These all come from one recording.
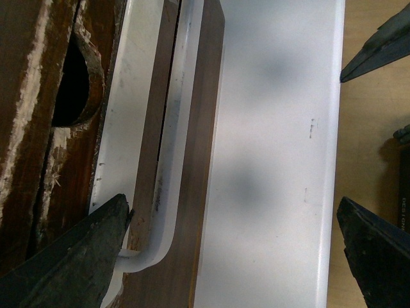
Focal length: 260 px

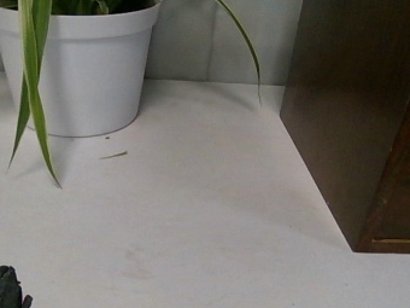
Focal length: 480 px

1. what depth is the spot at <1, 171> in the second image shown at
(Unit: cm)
44.0 cm.
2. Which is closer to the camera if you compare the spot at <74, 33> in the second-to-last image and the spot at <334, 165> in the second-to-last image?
The spot at <74, 33> in the second-to-last image.
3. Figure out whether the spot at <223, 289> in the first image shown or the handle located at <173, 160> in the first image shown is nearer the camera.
The handle located at <173, 160> in the first image shown.
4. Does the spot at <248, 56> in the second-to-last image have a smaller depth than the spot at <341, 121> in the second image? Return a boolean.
True
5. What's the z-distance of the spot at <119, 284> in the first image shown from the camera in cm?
13.3 cm.
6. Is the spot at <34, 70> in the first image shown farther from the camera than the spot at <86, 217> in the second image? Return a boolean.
False
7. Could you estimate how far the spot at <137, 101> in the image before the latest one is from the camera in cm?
13.6 cm.
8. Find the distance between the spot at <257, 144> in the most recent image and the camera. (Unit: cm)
54.0 cm.
